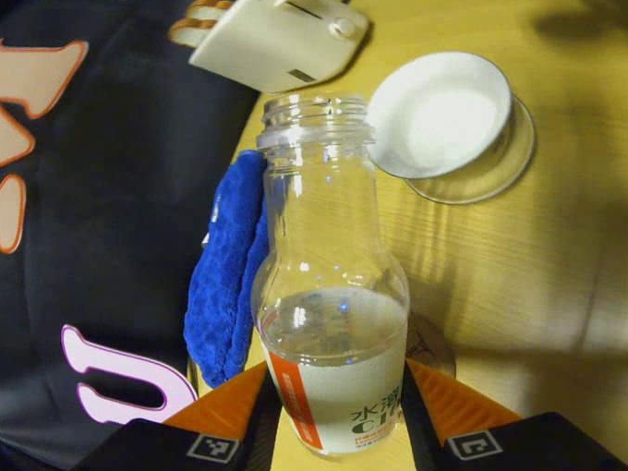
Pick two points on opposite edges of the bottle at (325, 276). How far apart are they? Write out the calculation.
Actual size ~ 5.0 cm
Opposite edges: (257, 276), (404, 276)
Apparent size = 404 - 257 = 147 px
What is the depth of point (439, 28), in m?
0.21
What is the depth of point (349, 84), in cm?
27.1
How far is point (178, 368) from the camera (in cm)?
49.8
